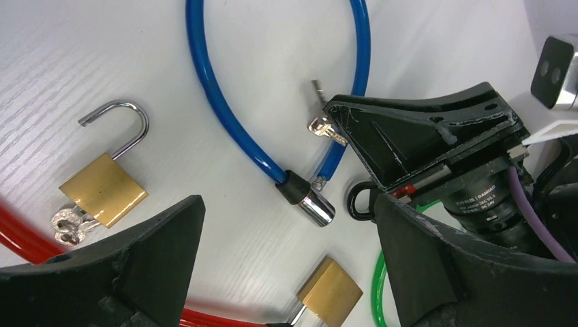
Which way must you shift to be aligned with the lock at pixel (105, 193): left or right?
The answer is left.
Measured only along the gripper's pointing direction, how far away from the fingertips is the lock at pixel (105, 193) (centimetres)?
Close to 1.8 centimeters.
